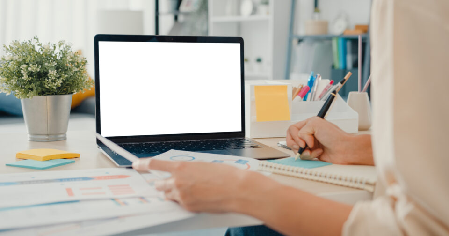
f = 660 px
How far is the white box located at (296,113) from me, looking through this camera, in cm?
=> 138.7 cm
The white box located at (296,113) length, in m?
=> 0.236 m
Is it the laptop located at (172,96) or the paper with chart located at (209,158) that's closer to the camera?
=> The paper with chart
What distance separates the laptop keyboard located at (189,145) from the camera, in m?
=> 1.187 m
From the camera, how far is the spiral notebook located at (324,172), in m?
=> 0.975 m
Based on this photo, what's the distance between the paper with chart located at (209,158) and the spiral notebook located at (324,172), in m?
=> 0.202 m
